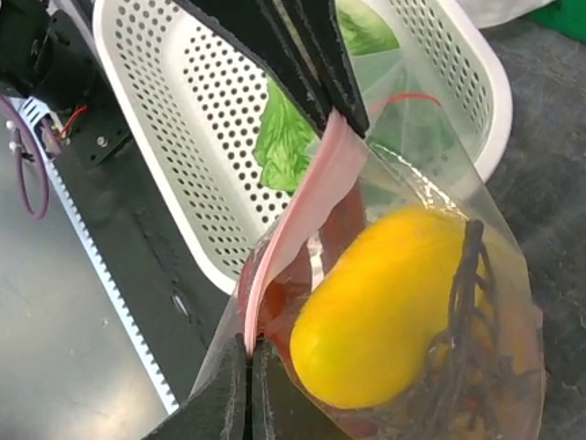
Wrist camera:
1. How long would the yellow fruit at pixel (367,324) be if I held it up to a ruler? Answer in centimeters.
8.1 cm or so.
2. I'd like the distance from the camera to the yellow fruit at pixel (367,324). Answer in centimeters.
I'd say 18.5 cm.
